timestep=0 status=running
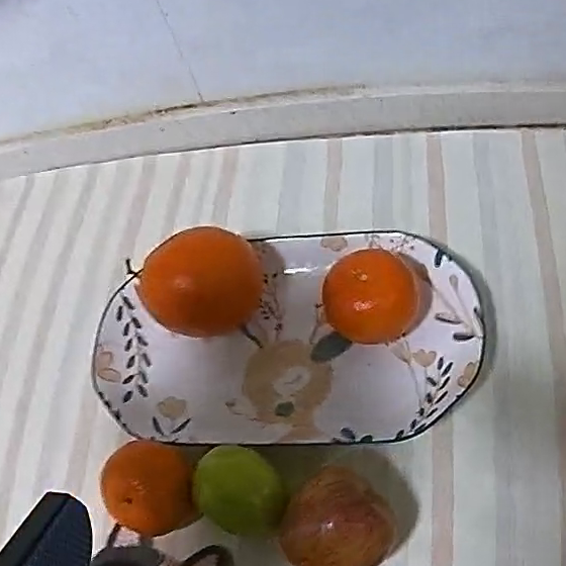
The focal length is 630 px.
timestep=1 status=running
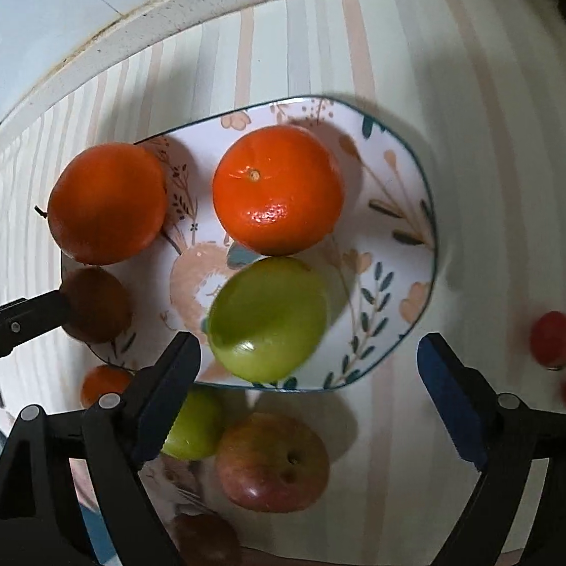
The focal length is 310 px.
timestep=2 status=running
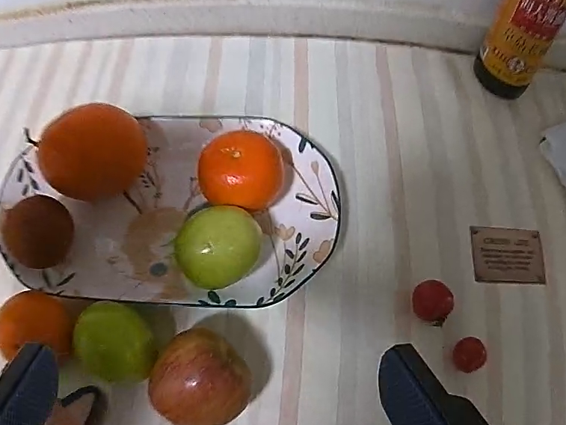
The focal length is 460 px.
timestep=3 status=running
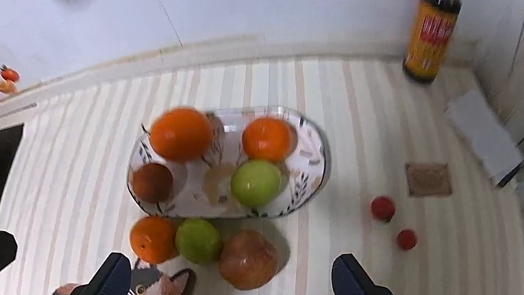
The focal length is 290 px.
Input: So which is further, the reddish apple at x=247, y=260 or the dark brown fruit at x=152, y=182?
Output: The dark brown fruit is further away.
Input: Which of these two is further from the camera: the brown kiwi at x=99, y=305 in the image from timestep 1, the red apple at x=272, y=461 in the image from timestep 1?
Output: I think the brown kiwi.
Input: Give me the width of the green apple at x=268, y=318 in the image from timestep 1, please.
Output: 4.9cm wide.
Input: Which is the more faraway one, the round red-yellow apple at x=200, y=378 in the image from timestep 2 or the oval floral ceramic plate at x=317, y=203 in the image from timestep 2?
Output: That's the oval floral ceramic plate.
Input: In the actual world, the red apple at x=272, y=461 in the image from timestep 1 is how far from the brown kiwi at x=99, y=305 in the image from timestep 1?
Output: ~14.1cm
